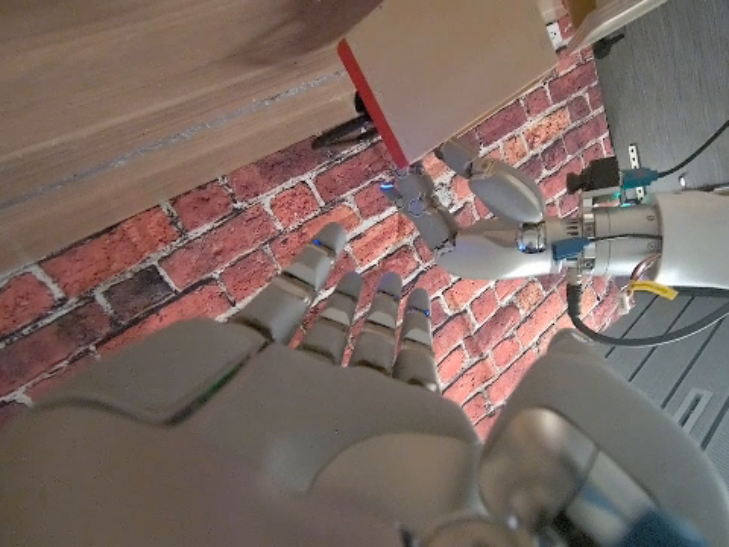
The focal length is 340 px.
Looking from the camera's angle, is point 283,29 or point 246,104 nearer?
point 283,29

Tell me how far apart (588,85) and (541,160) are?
0.30 metres

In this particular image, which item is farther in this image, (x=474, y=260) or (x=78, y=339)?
(x=78, y=339)

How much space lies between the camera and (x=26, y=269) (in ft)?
1.90

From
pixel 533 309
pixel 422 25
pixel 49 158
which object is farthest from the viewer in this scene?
pixel 533 309

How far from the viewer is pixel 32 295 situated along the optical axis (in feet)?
1.91

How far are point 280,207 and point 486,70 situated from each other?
0.52 metres

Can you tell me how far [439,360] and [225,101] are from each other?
64.8 cm

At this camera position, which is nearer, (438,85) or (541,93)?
(438,85)

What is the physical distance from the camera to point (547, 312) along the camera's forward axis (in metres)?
0.89

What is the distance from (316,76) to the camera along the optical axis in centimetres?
41.2

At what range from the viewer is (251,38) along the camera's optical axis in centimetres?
27.9

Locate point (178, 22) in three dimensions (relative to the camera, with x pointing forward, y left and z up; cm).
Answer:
(22.7, 10.7, 13.7)

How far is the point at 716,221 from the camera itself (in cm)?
24.6

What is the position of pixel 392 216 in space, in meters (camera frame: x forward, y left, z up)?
(0.755, -0.067, 0.116)

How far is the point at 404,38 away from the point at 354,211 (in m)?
0.50

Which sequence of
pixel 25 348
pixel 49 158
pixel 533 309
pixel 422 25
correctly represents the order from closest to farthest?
pixel 422 25, pixel 49 158, pixel 25 348, pixel 533 309

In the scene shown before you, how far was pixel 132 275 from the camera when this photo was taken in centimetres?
61.5

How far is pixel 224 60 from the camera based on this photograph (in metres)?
0.29

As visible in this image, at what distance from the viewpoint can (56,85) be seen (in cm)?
23.6

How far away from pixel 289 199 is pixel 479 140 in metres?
0.50

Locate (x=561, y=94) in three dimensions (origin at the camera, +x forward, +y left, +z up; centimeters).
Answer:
(93.4, -57.9, 48.4)
